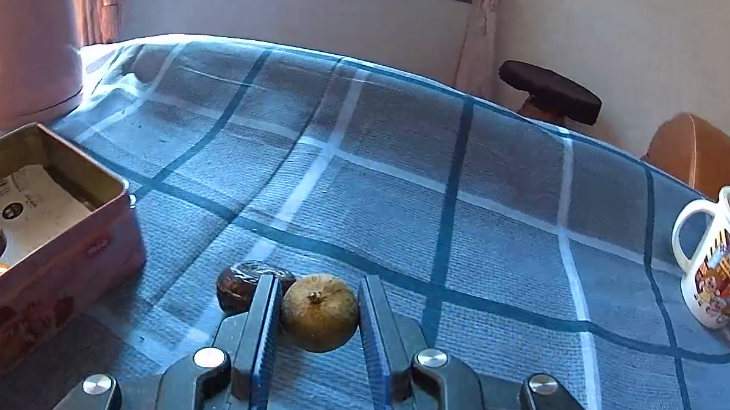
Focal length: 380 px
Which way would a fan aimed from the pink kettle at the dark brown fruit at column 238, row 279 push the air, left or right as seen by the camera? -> right
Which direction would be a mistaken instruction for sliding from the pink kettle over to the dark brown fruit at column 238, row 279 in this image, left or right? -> left
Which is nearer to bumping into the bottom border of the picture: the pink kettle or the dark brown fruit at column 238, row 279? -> the dark brown fruit
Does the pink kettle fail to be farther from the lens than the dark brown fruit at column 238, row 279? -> no
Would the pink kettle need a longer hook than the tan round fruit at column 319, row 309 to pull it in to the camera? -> yes
